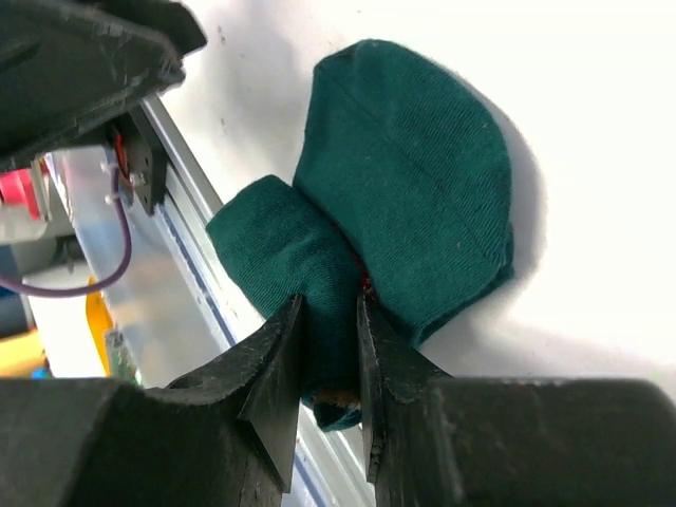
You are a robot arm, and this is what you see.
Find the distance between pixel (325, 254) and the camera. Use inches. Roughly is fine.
6 inches.

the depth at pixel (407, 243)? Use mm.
It's roughly 124 millimeters from the lens.

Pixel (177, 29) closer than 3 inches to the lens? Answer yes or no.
No

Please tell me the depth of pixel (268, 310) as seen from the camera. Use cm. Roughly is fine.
Estimated at 14 centimeters.

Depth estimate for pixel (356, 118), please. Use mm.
It's 131 millimeters away.

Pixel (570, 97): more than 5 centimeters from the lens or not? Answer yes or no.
Yes

